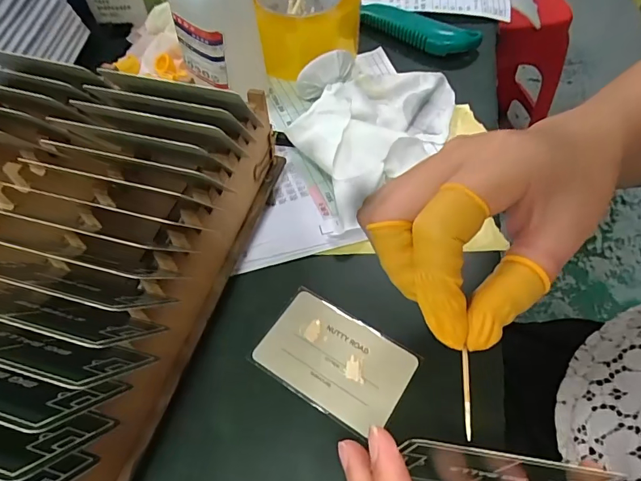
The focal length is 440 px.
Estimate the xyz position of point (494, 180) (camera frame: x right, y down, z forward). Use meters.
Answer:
(0.065, -0.022, 0.163)

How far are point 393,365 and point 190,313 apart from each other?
120 mm

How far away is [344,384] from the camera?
24.8 centimetres

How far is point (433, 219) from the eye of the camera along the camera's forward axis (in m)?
0.163

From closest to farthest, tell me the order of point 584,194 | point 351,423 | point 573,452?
point 584,194 → point 351,423 → point 573,452

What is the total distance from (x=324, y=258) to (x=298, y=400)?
0.096m

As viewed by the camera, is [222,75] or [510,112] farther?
[510,112]

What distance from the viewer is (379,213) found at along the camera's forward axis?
0.181 metres

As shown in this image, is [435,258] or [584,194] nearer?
[435,258]

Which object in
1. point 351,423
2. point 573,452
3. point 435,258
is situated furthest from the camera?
point 573,452

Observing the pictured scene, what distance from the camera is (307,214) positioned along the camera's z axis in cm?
31.8

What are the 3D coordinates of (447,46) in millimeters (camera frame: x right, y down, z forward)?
(120, -183, 413)

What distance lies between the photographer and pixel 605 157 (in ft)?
0.657

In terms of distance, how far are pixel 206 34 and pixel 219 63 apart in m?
0.023

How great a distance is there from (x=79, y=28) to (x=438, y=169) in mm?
393

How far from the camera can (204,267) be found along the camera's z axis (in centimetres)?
25.7

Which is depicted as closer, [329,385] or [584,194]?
[584,194]

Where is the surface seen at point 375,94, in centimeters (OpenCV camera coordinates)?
(4.7, -12.5, 37.4)

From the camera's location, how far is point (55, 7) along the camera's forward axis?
38.5 cm

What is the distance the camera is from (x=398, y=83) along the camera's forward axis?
0.384 metres

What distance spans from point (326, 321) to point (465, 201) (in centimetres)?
13.7

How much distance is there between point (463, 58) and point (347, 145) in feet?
0.596

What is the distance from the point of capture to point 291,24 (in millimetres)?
375
